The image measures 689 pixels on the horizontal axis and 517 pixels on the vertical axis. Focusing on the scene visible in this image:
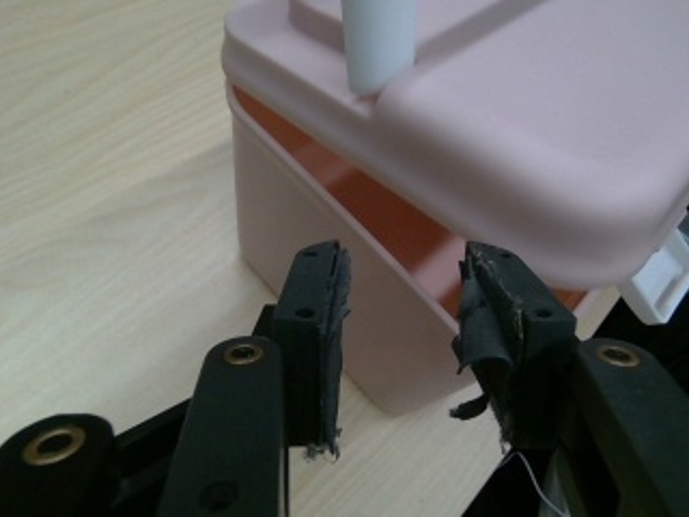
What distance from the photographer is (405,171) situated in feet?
0.44

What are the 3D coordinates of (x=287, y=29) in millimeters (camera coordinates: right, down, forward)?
(-18, -75, 153)

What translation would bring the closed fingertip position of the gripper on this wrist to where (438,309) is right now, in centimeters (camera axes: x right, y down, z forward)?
(1.6, 0.9, 3.5)

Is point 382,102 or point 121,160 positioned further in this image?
point 121,160

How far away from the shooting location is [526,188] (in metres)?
0.12

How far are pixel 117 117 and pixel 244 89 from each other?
18.9 centimetres

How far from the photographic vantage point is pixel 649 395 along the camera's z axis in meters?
0.06

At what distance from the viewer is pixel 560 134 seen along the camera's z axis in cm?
12.0

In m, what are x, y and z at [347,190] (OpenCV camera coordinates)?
(0.003, -0.046, 0.316)

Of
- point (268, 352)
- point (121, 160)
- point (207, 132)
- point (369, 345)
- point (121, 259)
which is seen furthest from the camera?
point (207, 132)

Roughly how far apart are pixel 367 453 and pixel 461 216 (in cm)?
16.4

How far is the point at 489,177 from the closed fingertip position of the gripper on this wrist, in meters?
0.04

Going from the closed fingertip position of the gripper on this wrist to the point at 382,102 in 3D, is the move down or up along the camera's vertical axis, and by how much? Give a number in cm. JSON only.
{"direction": "up", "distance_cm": 5.0}

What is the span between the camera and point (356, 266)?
0.567 feet

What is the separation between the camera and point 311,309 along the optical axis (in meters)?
0.08

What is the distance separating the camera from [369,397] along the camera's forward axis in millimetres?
258

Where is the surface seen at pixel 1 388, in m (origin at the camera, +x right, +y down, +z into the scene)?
(-0.164, 0.062, 0.229)

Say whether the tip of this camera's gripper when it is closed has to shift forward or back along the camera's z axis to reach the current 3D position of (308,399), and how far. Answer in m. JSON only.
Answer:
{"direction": "back", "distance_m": 0.038}

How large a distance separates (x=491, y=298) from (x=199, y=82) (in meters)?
0.32

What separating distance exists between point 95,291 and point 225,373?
22.5 centimetres

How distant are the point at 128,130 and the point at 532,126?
0.899 ft

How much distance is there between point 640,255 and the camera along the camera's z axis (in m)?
0.12

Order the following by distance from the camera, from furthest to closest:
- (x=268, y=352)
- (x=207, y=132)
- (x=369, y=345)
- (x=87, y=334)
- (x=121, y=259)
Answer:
(x=207, y=132) > (x=121, y=259) > (x=87, y=334) > (x=369, y=345) > (x=268, y=352)

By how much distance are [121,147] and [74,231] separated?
6.5 centimetres

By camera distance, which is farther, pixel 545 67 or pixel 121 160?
pixel 121 160

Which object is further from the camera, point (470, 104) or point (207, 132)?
point (207, 132)

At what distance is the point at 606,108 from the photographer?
5.00 inches
